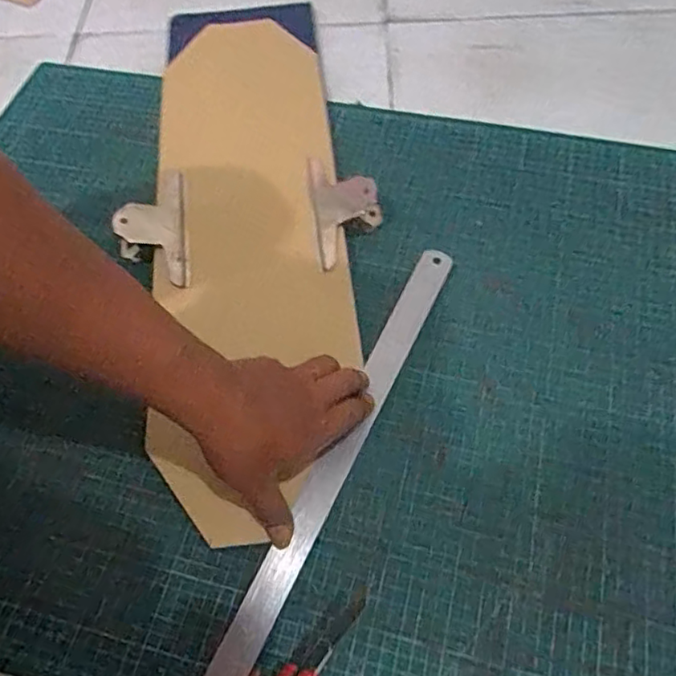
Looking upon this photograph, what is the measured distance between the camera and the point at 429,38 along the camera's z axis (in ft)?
2.301

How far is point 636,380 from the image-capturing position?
0.493m

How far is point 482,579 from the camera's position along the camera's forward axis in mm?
420

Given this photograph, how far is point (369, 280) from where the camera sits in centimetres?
55.4

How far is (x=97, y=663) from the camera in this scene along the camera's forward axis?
40.6cm

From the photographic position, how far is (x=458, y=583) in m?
0.420

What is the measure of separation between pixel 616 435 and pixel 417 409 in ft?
0.517

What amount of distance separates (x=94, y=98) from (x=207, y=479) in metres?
0.497

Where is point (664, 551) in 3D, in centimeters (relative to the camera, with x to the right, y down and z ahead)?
(23.3, 15.2, 42.2)

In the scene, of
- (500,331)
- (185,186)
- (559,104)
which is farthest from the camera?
(559,104)

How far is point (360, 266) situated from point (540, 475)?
24.5 centimetres

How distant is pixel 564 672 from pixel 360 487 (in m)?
0.180

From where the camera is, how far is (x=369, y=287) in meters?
0.551

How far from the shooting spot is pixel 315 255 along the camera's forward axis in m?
0.555

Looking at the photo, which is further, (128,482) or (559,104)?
(559,104)

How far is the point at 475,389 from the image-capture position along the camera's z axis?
0.494 m

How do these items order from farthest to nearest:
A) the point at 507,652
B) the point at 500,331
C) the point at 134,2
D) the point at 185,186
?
the point at 134,2 > the point at 185,186 > the point at 500,331 > the point at 507,652

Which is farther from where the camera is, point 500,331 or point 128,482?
point 500,331

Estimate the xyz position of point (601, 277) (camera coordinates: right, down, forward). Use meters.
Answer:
(0.244, -0.056, 0.547)

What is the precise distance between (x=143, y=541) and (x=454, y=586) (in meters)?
0.234

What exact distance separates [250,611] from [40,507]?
176mm

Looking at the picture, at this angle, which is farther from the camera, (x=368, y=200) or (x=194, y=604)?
(x=368, y=200)

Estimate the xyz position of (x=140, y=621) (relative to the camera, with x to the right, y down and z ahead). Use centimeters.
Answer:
(-14.1, 20.2, 42.2)
